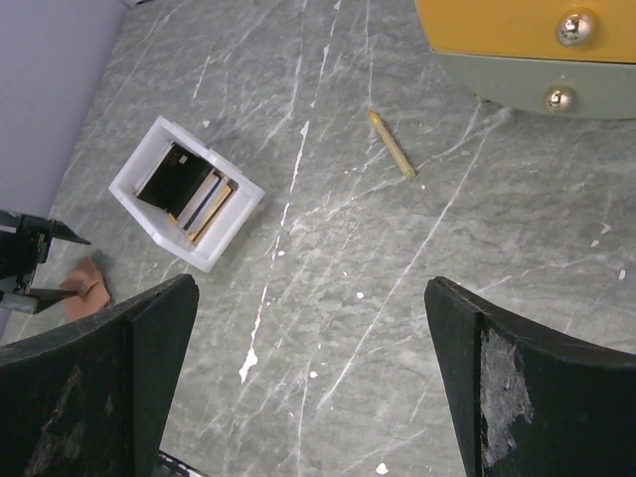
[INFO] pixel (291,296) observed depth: 43.9 cm.
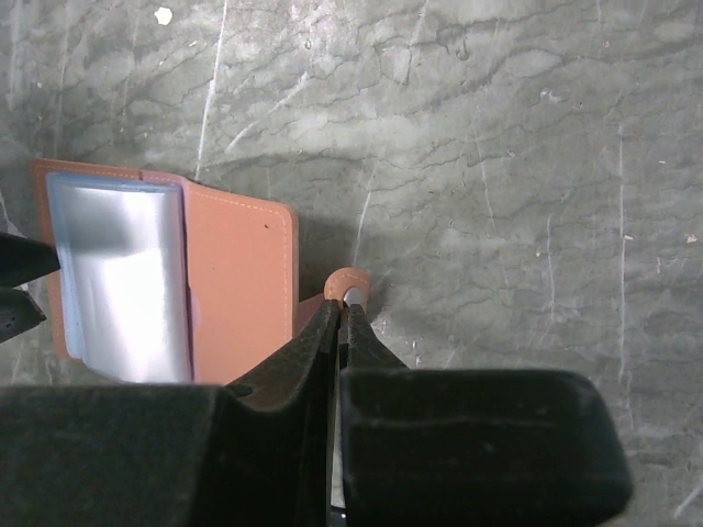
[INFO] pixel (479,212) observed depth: 15.4 cm.
